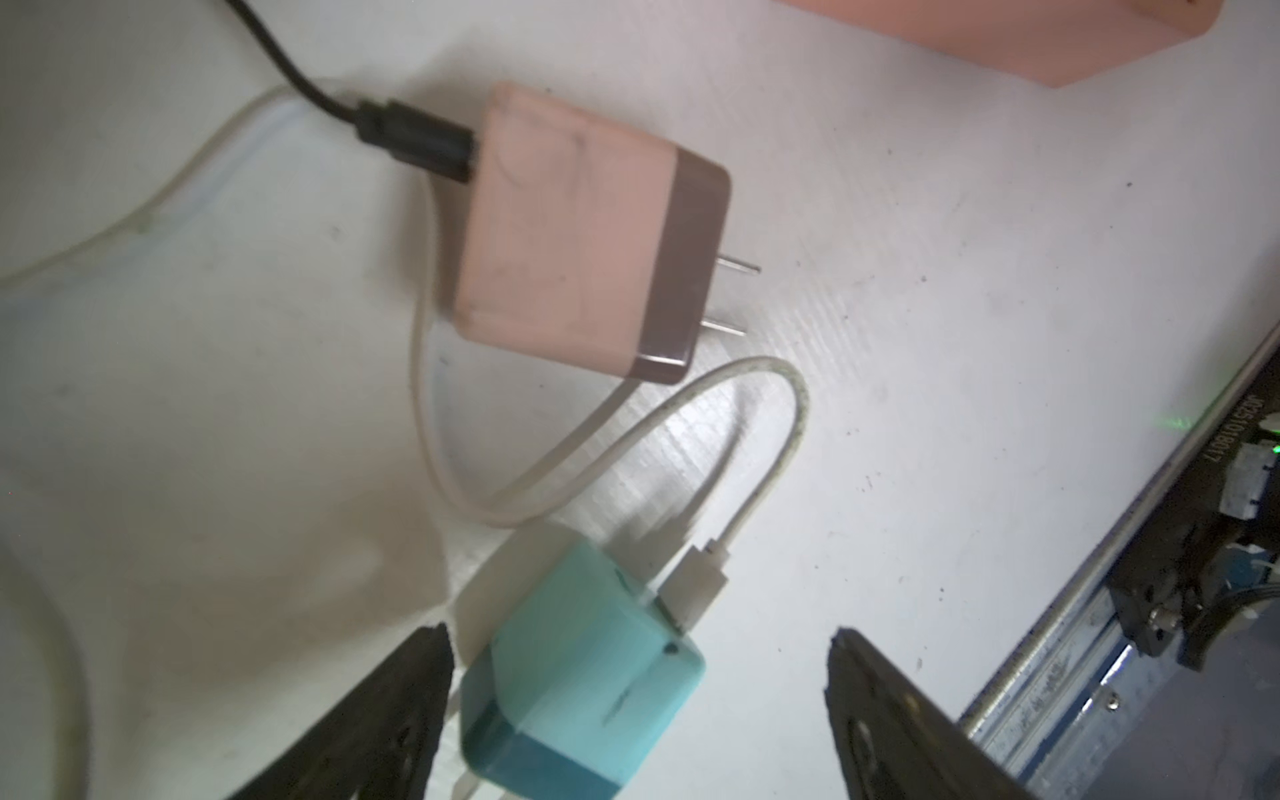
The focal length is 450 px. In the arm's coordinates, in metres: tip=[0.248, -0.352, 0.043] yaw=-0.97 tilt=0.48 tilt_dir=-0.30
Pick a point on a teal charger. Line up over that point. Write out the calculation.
Teal charger: pixel (584, 676)
Going straight down, the gripper lands at: (628, 633)
Error right in the image ≈ -0.010 m
Error up in the image ≈ -0.006 m
Image right, in the arm's axes = (cos(yaw), sin(yaw)) = (cos(-0.97), sin(-0.97)) = (0.565, -0.825)
Image up, in the arm's axes = (-sin(yaw), cos(yaw)) = (0.825, 0.565)
Move = error right × image right + error up × image up = -0.010 × (0.565, -0.825) + (-0.006) × (0.825, 0.565) = (-0.011, 0.005) m
Target = tip + move = (0.248, -0.352) + (-0.011, 0.005) = (0.237, -0.347) m
Distance to move = √((-0.011)² + 0.005²) = 0.012 m
Already lined up (within 0.02 m)? 0.012 < 0.02, so yes
